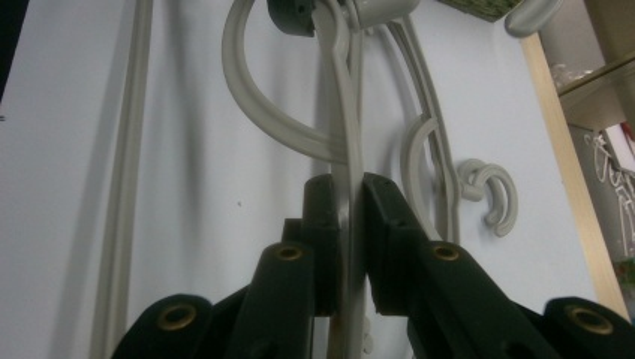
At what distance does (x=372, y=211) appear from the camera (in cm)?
8.7

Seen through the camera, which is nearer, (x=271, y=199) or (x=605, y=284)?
(x=271, y=199)

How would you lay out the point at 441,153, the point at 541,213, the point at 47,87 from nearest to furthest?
the point at 47,87 < the point at 441,153 < the point at 541,213

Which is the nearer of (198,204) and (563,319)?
(563,319)

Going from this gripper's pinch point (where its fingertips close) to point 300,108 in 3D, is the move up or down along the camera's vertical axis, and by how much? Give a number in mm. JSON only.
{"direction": "up", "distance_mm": 62}

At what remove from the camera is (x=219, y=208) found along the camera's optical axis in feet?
0.67

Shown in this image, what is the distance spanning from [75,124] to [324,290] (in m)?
0.19

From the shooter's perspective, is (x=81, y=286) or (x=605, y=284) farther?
(x=605, y=284)

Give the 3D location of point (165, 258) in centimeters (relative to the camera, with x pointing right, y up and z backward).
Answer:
(-8.6, -4.5, -18.4)

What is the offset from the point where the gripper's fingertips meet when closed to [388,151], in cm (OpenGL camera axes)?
(5.2, 3.0, -16.5)

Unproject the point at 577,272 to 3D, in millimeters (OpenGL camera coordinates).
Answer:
(271, -98, -336)

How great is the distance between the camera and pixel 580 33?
1.88m

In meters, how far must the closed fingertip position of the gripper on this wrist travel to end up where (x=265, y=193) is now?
0.12

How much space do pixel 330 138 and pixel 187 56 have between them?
17.3 centimetres

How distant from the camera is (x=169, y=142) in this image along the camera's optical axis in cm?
20.4

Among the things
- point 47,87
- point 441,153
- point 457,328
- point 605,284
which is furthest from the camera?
point 605,284

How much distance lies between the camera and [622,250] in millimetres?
1635

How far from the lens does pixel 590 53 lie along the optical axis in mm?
1821

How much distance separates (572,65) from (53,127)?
244.4 cm

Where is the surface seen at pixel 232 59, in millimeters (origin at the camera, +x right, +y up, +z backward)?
(-27, 39, -106)

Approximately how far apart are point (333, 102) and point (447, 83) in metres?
0.28

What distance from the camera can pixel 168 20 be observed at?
22.8 cm

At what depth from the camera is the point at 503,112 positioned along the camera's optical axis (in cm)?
36.7

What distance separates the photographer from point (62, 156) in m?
0.18

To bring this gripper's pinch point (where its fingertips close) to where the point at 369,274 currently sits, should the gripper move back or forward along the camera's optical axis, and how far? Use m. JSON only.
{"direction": "back", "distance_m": 0.024}

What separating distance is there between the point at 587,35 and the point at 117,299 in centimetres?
251.3

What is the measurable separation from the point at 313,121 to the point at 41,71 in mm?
171
